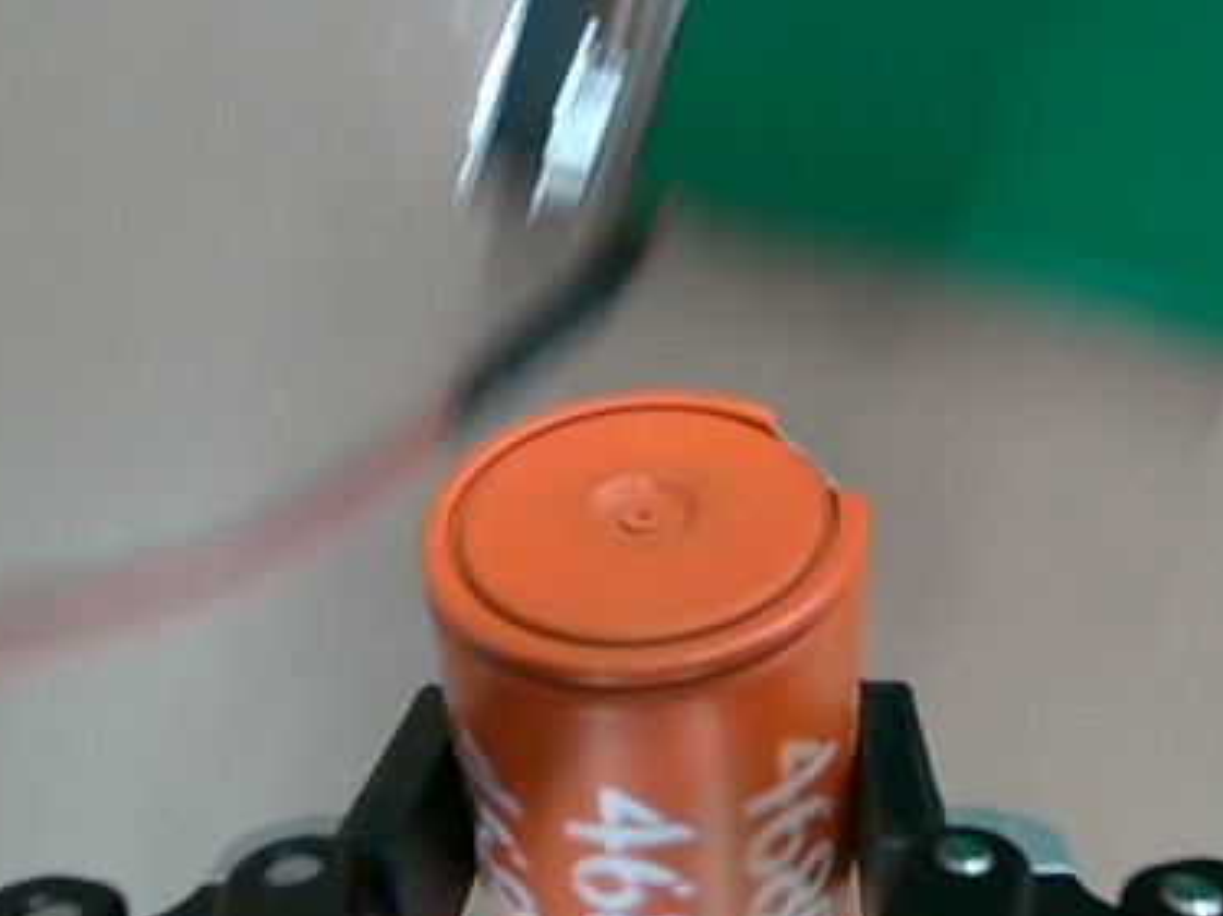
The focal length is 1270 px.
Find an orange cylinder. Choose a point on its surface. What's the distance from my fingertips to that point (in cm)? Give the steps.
Where the fingertips would meet: at (666, 751), depth ≈ 16.4 cm
Orange cylinder: at (645, 567), depth ≈ 12.2 cm
Forward = object depth − fingertip depth = 12.2 − 16.4 = -4.2 cm
Right of the fingertips ≈ 0.1 cm
Down from the fingertips ≈ -3.4 cm
Straight-line distance = √(forward² + right² + down²) = √((-4.2)² + 0.1² + (-3.4)²) = 5.4 cm
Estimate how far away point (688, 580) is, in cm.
12.1
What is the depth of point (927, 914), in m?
0.11
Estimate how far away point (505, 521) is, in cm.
12.9
